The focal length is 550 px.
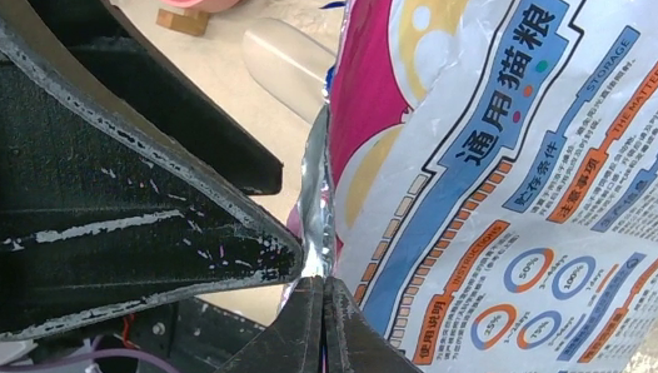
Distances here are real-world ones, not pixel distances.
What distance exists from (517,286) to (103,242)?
18.0 cm

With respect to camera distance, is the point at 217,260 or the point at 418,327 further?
the point at 418,327

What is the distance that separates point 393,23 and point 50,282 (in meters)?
0.106

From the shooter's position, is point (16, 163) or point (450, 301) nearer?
point (16, 163)

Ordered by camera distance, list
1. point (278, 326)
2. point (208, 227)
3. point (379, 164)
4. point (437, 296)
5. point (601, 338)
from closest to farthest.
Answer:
point (278, 326), point (208, 227), point (379, 164), point (437, 296), point (601, 338)

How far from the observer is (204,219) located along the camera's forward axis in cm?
13.2

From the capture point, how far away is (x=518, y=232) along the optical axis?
0.714 feet

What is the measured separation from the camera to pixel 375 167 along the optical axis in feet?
0.525

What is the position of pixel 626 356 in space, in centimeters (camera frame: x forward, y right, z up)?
(30.3, 17.0, -9.7)

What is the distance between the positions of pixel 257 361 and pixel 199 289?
0.055 meters

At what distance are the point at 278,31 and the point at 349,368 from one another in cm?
42.3

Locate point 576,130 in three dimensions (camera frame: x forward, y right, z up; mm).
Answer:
(194, 88, 20)

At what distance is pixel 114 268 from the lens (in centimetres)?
13.2

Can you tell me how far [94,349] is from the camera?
2.087 feet

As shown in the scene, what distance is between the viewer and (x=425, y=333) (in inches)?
8.93

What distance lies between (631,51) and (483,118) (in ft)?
0.201

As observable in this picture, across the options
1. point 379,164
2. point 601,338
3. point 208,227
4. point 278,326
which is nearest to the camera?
point 278,326

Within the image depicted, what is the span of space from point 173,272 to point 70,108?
0.048 metres

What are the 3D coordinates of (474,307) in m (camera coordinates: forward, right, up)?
(0.235, 0.064, -0.053)

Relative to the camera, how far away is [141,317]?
617mm

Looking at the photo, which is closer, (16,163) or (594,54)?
(16,163)

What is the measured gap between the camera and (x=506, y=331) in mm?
250

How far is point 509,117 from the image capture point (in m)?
0.176
